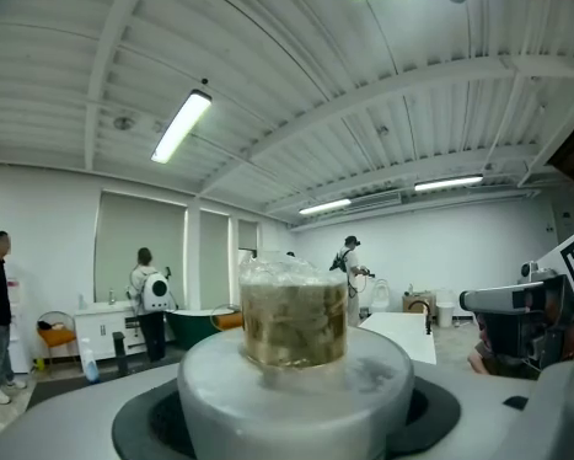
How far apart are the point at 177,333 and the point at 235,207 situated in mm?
2999

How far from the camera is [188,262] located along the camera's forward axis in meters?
3.270

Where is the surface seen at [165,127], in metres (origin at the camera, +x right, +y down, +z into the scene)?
(-1.303, -1.162, 1.755)

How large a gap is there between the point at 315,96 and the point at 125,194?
10.677ft

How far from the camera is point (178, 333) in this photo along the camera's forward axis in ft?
7.625

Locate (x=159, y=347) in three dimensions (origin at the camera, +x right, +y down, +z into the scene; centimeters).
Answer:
(-163.1, 140.0, 176.1)

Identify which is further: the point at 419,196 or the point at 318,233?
the point at 318,233

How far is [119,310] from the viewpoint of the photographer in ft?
5.914

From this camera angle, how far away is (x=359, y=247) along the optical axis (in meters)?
4.624

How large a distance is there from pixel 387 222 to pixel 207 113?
168.02 inches

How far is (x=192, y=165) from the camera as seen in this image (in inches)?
114.01

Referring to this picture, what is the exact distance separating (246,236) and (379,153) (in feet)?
11.242

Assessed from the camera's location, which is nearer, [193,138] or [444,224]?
[193,138]

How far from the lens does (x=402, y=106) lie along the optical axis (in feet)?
5.874

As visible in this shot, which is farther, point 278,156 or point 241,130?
point 278,156

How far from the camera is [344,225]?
4980 millimetres

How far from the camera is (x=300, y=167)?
319.3 centimetres

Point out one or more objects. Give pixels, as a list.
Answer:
- upright bottle [293,379]
